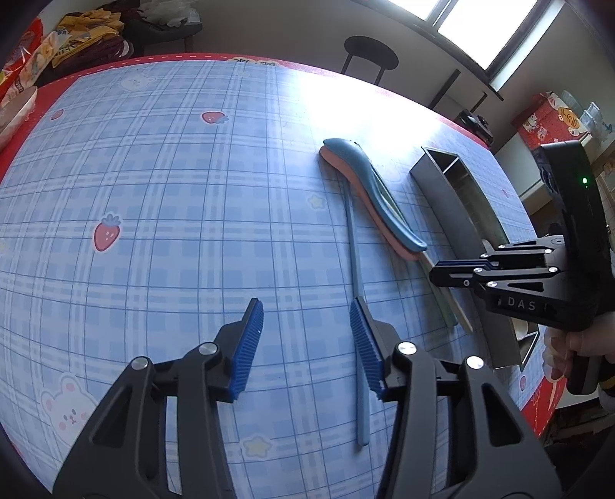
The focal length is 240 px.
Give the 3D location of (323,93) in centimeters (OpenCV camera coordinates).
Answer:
(2.4, -23.1, 30.6)

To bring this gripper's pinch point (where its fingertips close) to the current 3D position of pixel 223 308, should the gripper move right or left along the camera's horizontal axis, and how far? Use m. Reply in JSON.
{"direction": "left", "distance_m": 0.052}

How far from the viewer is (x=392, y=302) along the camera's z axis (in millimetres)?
181

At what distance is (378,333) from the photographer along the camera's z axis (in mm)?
84

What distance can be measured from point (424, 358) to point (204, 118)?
0.878 feet

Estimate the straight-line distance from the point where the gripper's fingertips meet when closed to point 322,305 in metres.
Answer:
0.033

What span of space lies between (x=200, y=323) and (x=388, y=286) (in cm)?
14.4

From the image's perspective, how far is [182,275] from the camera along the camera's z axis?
0.139 metres

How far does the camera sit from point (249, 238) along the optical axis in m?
0.167

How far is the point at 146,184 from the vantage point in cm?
15.6

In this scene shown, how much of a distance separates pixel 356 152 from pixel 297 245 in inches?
4.32

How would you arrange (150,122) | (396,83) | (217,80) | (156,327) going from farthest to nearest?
(396,83) > (217,80) > (150,122) > (156,327)

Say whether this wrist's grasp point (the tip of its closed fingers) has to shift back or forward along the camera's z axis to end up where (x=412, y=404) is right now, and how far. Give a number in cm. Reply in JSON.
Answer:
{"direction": "back", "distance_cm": 8.2}

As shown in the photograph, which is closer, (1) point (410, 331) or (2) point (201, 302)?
(2) point (201, 302)

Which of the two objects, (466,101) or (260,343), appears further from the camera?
(466,101)

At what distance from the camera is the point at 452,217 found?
0.750ft

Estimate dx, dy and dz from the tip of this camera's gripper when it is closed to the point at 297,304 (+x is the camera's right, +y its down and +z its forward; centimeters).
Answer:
(-0.6, 0.4, 2.6)

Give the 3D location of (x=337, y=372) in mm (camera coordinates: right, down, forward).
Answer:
(20, 85, 142)

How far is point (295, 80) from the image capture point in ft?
0.999

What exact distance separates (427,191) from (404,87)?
49.13 inches

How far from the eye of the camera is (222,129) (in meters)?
0.207

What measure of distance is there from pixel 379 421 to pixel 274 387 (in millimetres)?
84

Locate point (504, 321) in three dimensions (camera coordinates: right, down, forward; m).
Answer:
(0.206, 0.079, 0.175)

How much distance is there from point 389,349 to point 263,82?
1.141ft

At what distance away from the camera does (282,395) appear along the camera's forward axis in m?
0.126

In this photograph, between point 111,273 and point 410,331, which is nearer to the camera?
point 111,273

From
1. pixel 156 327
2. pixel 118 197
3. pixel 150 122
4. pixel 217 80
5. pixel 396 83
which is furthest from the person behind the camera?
pixel 396 83
